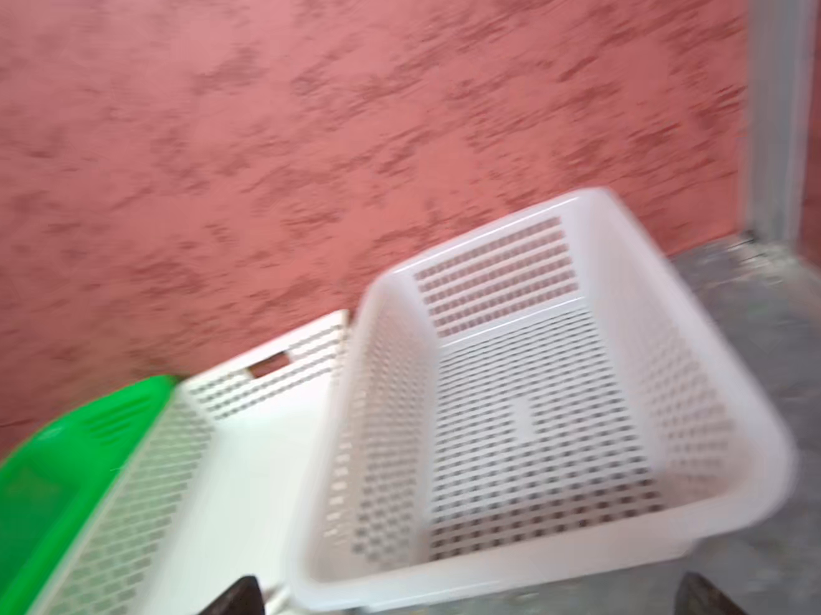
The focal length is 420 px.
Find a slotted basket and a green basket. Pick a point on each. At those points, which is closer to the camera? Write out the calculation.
Slotted basket: pixel (554, 431), depth ≈ 35.5 cm
Green basket: pixel (60, 475), depth ≈ 58.9 cm
Depths: 35.5 < 58.9
Closer to the camera: slotted basket
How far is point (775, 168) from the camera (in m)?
0.421
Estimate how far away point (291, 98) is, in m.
0.386
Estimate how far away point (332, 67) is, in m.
0.374
